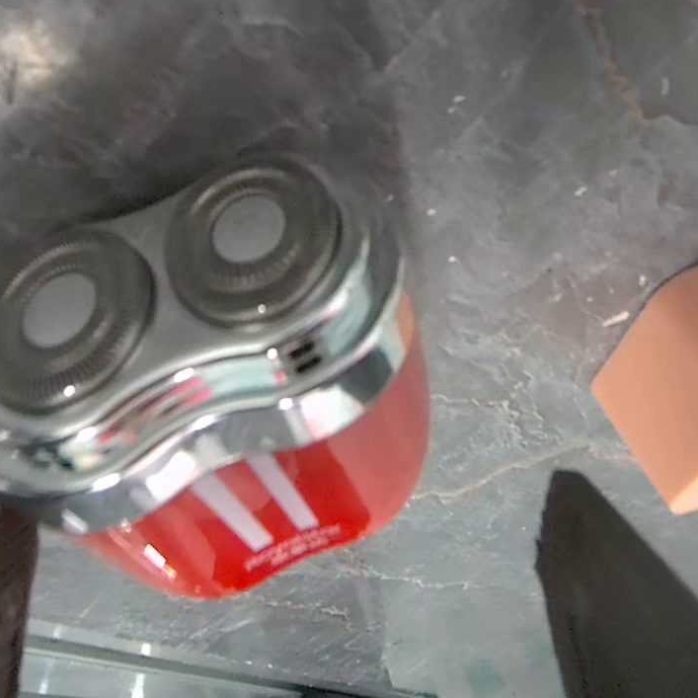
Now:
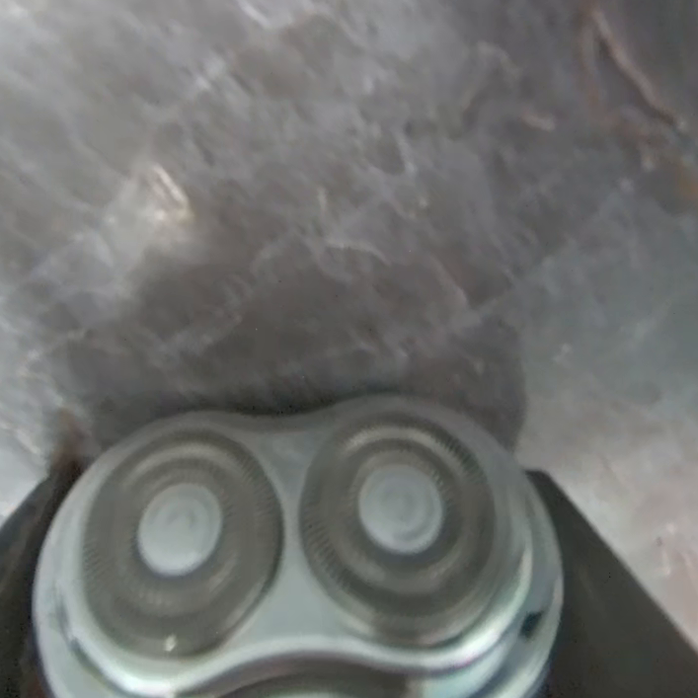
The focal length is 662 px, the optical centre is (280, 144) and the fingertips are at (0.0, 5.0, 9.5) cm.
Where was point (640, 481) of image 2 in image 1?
[530, 217]
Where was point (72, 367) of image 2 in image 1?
[21, 192]
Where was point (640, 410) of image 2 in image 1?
[523, 148]
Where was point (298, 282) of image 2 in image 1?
[222, 67]
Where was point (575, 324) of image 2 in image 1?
[464, 72]
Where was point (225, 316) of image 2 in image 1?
[160, 113]
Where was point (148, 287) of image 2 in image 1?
[85, 93]
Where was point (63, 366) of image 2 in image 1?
[12, 192]
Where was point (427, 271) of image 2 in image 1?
[335, 38]
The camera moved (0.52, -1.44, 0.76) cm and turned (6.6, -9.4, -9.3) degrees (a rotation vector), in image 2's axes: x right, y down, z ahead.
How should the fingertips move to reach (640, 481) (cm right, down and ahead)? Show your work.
Match in image 1: (530, 217)
Lens distortion: small, but non-square pixels can throw off triangulation
Depth ≈ 10.3 cm
Right of the camera ≈ 5.6 cm
Down from the camera ≈ 4.9 cm
Offset = (right, down, depth) - fingertips = (5.6, 4.9, 10.3) - (0.0, 5.0, 9.5) = (5.6, -0.1, 0.8) cm
If I closed now, would that point be between the fingertips? no
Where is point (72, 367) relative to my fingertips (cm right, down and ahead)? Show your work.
Match in image 1: (21, 192)
Lens distortion: small
Without the rotation = (21, 192) rotated by (-6.6, 9.4, 9.3) degrees = (127, 233)
Shift in y = 233 - 367 = -134 px
Pixels from centre = 233 - 144 = 89 px
Depth = (focal length * move down - pixels from centre * move ahead) / shift = (662 * (-1.44) - 89 * 0.76) / (-134) = (-953.28 - 67.64) / (-134) = -1020.92 / (-134) = 7.6 cm
Right of the camera ≈ -2.4 cm
Down from the camera ≈ 2.4 cm
Offset = (right, down, depth) - fingertips = (-2.4, 2.4, 7.6) - (0.0, 5.0, 9.5) = (-2.4, -2.6, -1.9) cm
If I closed now, would that point be between the fingertips? no
